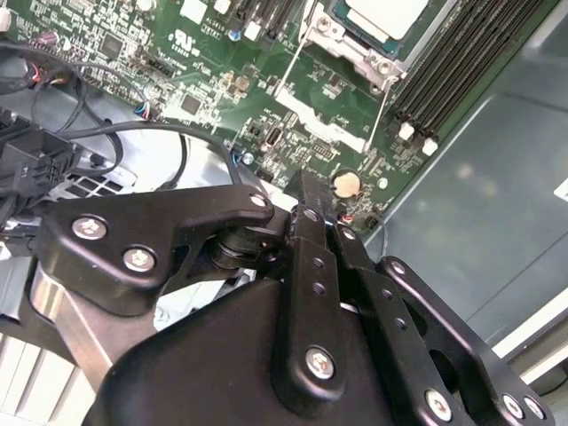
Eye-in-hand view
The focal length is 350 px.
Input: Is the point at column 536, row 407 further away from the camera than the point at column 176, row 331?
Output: yes
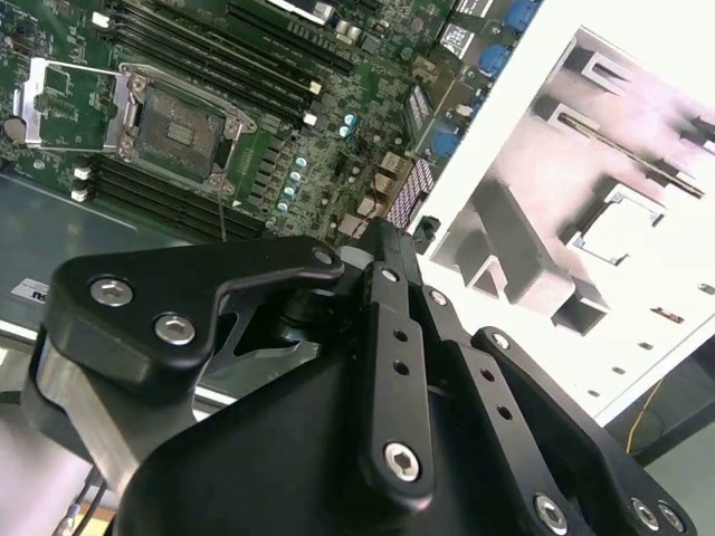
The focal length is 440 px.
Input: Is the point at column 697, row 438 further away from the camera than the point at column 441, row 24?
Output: yes
